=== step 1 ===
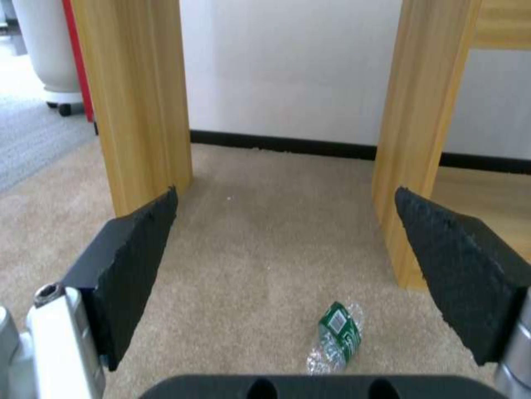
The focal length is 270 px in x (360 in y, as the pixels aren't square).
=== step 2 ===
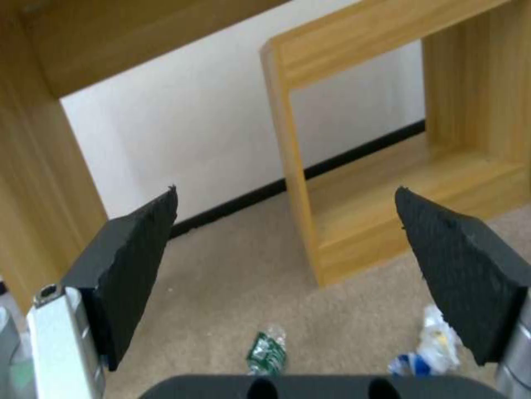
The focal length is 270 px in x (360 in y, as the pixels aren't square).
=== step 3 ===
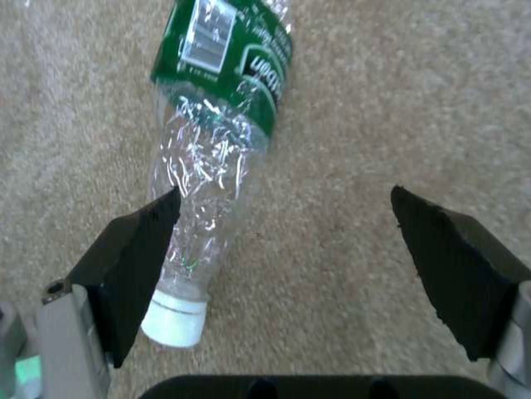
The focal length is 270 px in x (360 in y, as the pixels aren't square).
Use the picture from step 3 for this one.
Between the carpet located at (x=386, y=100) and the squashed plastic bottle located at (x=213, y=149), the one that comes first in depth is the squashed plastic bottle.
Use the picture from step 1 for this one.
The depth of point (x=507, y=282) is 7.2 centimeters.
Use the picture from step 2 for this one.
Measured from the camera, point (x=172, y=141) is 117.6 centimeters away.
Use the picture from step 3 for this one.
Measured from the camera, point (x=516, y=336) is 6.9 centimeters away.
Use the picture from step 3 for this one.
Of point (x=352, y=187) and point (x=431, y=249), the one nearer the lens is point (x=431, y=249).
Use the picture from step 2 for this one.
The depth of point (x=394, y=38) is 55.4 centimeters.
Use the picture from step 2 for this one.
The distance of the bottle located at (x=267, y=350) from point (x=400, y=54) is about 108.6 centimeters.
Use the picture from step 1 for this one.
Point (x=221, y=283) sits 62.4 centimeters from the camera.
